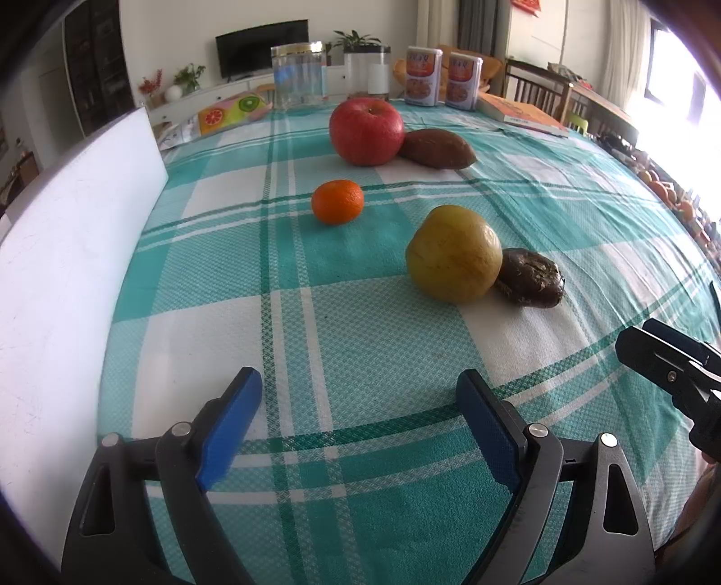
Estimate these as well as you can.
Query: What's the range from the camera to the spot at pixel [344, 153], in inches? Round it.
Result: Approx. 9 in.
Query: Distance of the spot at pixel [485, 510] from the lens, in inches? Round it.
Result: Approx. 3 in.
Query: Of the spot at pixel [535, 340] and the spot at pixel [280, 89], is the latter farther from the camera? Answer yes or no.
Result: Yes.
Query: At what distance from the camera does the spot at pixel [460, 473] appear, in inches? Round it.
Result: Approx. 4 in.
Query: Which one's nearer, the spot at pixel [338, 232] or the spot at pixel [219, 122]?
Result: The spot at pixel [338, 232].
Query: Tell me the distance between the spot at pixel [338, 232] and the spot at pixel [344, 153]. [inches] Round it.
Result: Approx. 4 in.
